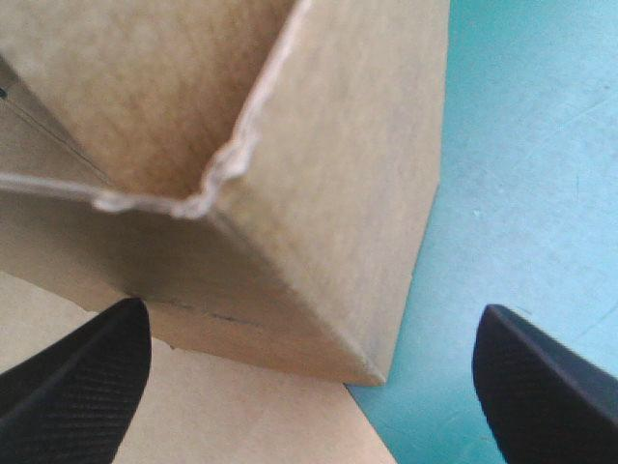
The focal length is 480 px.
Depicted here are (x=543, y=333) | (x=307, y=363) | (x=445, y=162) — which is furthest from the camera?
(x=445, y=162)

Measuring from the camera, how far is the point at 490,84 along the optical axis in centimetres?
25.4

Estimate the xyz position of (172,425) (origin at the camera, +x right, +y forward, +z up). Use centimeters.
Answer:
(-6.3, 22.5, -10.1)

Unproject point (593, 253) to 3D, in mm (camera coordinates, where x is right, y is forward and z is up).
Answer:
(125, 211, -19)

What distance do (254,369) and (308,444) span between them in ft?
0.132

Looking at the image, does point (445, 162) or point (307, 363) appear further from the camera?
point (445, 162)

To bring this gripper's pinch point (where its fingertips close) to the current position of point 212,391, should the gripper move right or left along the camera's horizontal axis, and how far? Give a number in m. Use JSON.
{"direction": "left", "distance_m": 0.046}

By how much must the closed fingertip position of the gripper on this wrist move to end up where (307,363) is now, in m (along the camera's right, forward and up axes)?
(-0.001, 0.046, -0.022)

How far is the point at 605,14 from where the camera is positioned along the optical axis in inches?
9.97

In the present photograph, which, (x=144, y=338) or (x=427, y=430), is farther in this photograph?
(x=427, y=430)

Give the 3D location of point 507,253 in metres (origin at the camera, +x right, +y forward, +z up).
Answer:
(0.091, 0.220, -0.020)

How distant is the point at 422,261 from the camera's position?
227mm

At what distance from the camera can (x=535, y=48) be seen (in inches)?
10.06

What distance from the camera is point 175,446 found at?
0.221m

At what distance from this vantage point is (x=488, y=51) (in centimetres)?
26.1

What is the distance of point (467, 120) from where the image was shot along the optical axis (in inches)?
9.82

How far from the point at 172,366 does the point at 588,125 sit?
0.768 feet

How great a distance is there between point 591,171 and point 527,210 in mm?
34

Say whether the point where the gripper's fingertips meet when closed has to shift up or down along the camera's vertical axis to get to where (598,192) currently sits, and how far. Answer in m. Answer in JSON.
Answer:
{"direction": "up", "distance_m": 0.040}

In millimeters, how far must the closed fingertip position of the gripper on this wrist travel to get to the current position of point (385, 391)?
104

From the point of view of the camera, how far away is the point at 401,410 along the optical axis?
0.205 meters

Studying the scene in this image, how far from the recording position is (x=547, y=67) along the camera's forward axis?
250 mm

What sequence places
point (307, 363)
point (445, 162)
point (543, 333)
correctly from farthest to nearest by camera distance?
point (445, 162), point (307, 363), point (543, 333)

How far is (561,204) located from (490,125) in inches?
2.07

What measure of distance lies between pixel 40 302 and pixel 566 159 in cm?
28.3

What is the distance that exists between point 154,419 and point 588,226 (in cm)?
21.9

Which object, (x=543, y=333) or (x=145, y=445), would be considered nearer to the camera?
(x=543, y=333)
